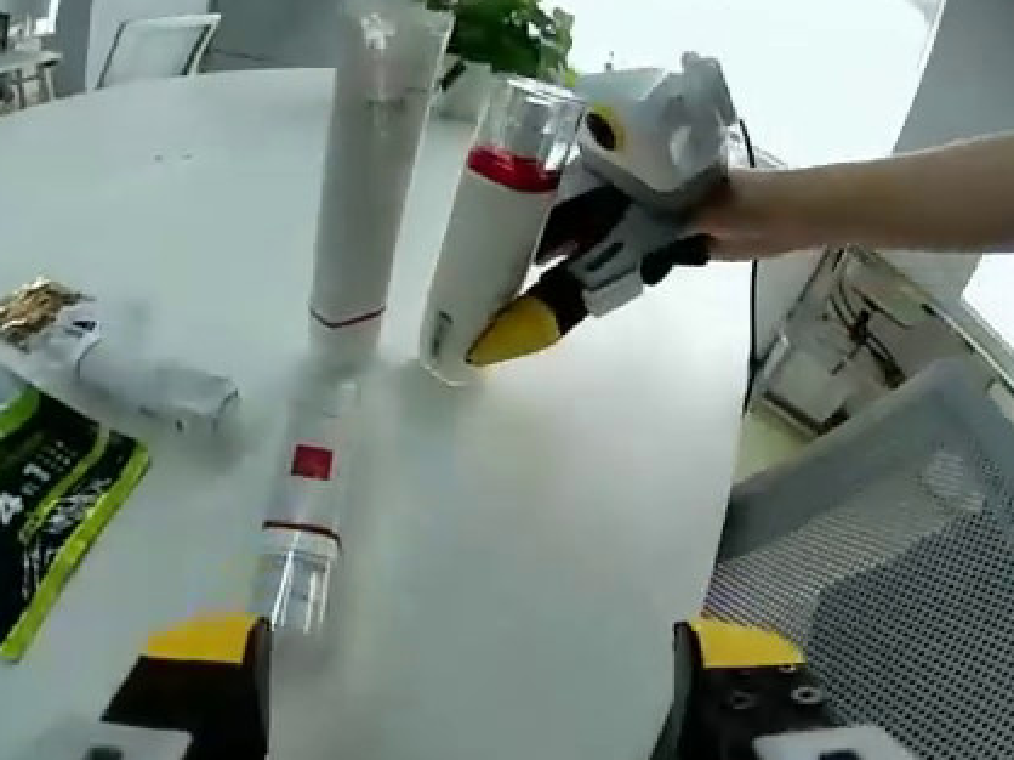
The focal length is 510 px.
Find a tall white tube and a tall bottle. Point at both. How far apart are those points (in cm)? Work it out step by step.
Tall white tube: at (391, 44), depth ≈ 17.1 cm
Tall bottle: at (525, 132), depth ≈ 19.8 cm
Difference in the image plane ≈ 6.3 cm
Depth difference = 19.8 − 17.1 = 2.7 cm
Distance = √(difference in the image plane² + depth difference²) = √(6.3² + 2.7²) = 6.9 cm
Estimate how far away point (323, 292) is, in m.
0.24
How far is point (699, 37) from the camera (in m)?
1.69
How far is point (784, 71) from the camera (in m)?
1.56
